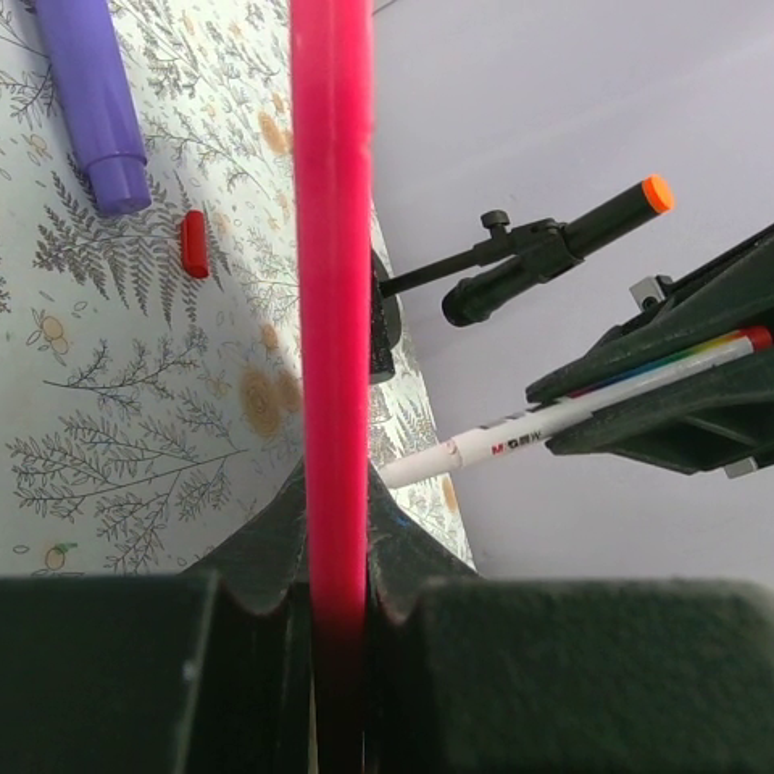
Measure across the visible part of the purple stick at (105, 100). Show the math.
Actual size ≈ 3.0 cm
Edges: (65, 111), (129, 95)
Size in pixels = √((129 − 65)² + (111 − 95)²) = 66 px
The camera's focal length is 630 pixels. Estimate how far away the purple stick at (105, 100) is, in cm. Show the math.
Depth = focal length × actual size ÷ size in pixels = 630 × 3.0 ÷ 66 = 28.6 cm
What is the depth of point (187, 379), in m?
0.332
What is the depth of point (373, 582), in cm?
7.6
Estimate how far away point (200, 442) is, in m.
0.328
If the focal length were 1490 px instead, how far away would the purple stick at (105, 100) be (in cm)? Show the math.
Depth = focal length × actual size ÷ size in pixels = 1490 × 3.0 ÷ 66 = 67.7 cm
